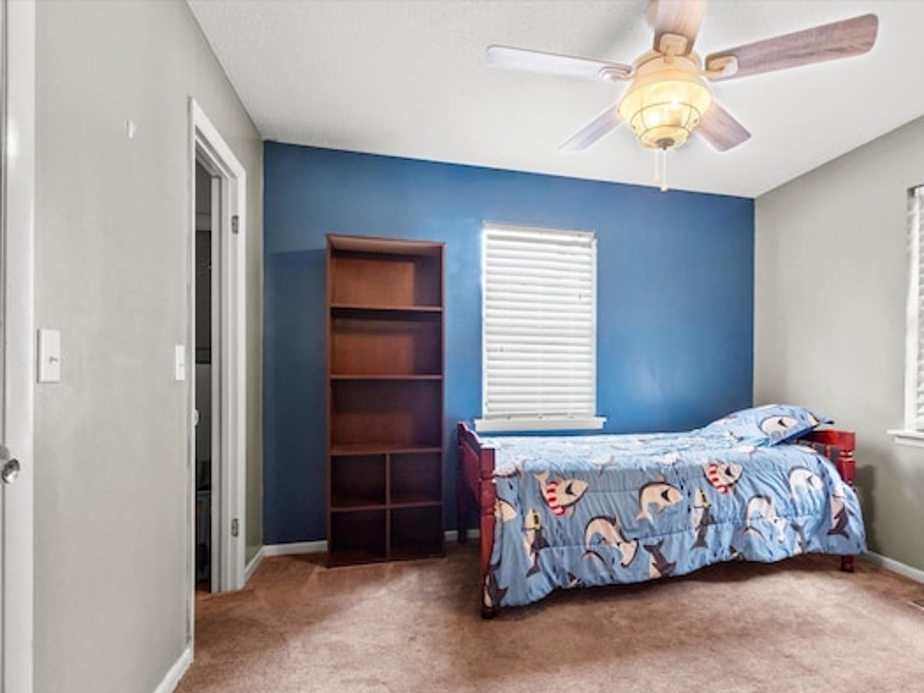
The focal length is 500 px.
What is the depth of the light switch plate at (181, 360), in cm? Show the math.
Edge pixels: (180, 344), (180, 381)
True size ≈ 14.3 cm
Apparent size = 381 − 344 = 37 px
Depth = focal length × true size / apparent size = 500 × 14.3 / 37 = 193.2 cm
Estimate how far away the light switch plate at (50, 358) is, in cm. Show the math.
Edge pixels: (49, 328), (49, 383)
True size ≈ 12.7 cm
Apparent size = 383 − 328 = 55 px
Depth = focal length × true size / apparent size = 500 × 12.7 / 55 = 115.5 cm
